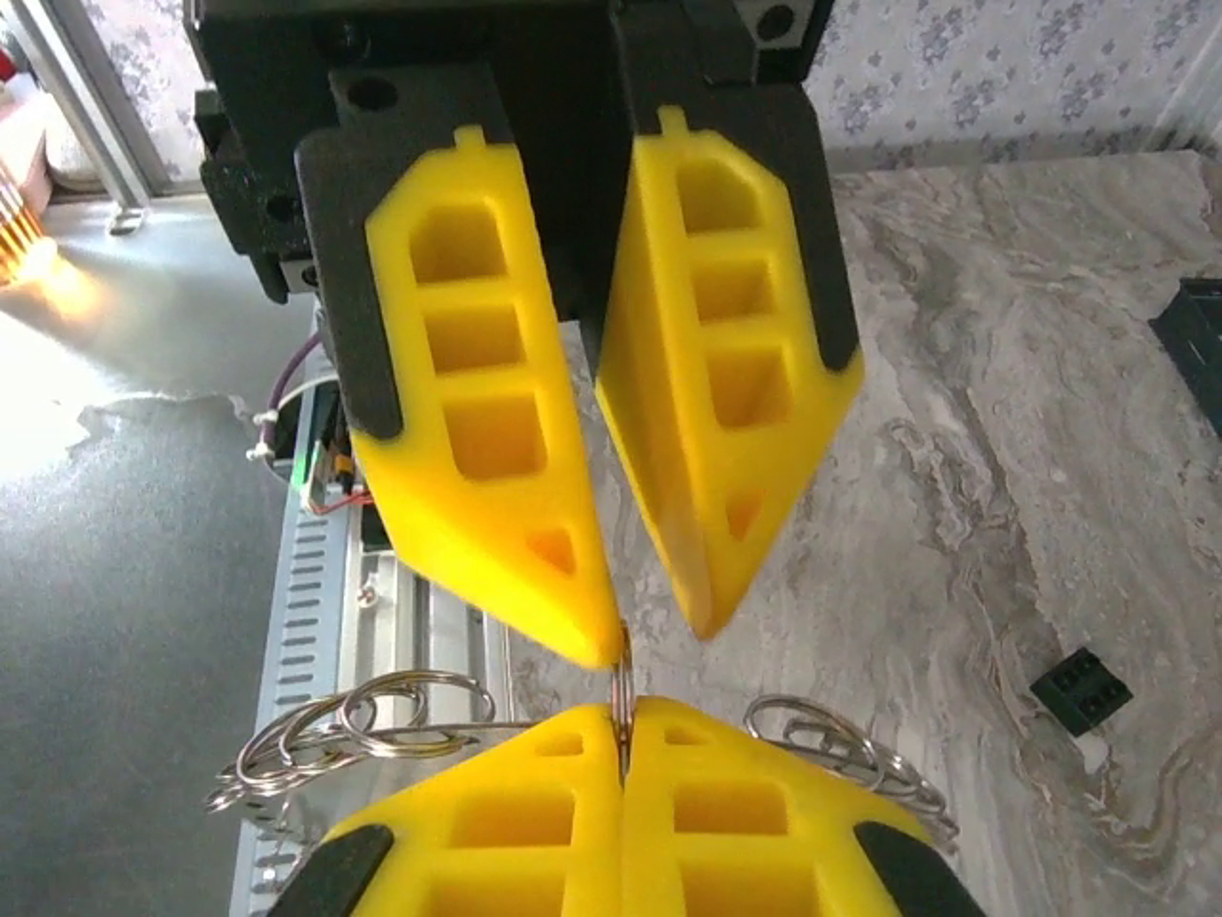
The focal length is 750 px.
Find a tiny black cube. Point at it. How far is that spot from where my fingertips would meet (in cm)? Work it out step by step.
Where the fingertips would meet: pixel (621, 742), depth ≈ 9.3 cm
Tiny black cube: pixel (1075, 688), depth ≈ 37.9 cm
Forward = object depth - fingertip depth = 37.9 - 9.3 = 28.6 cm
Right of the fingertips ≈ 23.6 cm
Down from the fingertips ≈ 8.2 cm
Total distance = √(forward² + right² + down²) = √(28.6² + 23.6² + 8.2²) = 38.0 cm
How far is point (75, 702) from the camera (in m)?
0.386
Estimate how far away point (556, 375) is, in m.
0.089
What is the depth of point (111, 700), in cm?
38.7
